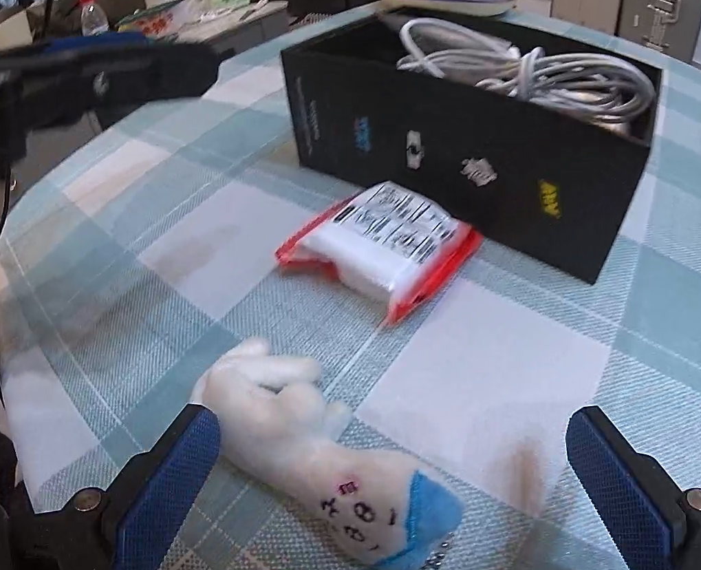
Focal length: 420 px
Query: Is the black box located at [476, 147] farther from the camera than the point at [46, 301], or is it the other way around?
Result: The point at [46, 301] is the more distant one.
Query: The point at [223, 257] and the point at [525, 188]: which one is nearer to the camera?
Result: That would be the point at [525, 188].
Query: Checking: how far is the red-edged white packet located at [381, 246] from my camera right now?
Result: The camera is 16.2 cm from the red-edged white packet located at [381, 246].
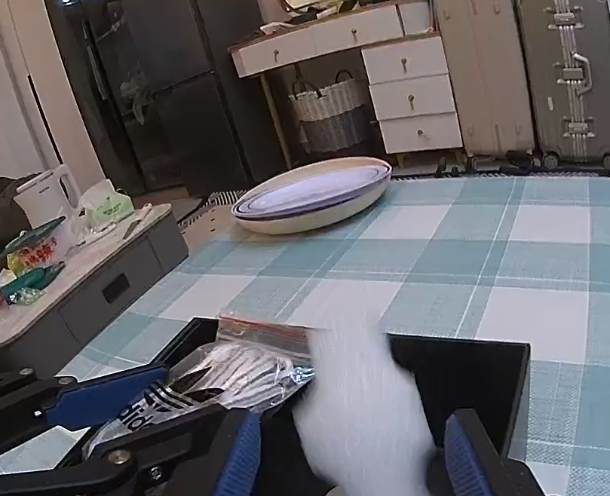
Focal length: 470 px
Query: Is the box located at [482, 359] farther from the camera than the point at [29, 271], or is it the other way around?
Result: The point at [29, 271] is the more distant one.
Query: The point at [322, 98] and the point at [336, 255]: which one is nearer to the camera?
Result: That would be the point at [336, 255].
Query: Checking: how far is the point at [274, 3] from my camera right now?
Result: The camera is 233.6 cm from the point at [274, 3].
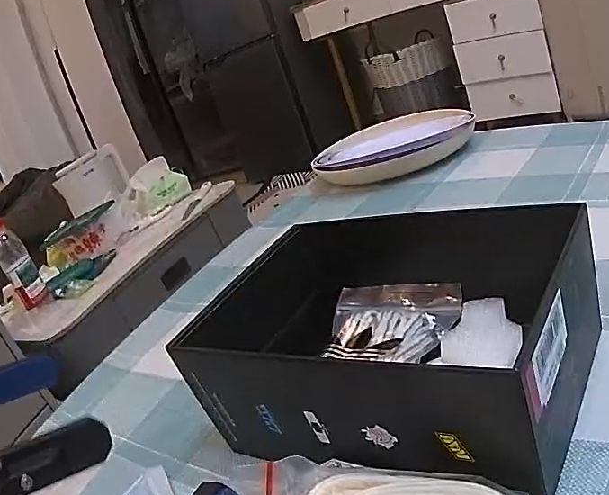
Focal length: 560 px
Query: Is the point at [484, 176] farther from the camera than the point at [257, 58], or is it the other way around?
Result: The point at [257, 58] is the more distant one.
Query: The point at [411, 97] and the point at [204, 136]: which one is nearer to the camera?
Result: That would be the point at [411, 97].
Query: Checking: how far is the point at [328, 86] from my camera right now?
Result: The camera is 246.3 cm from the point at [328, 86].
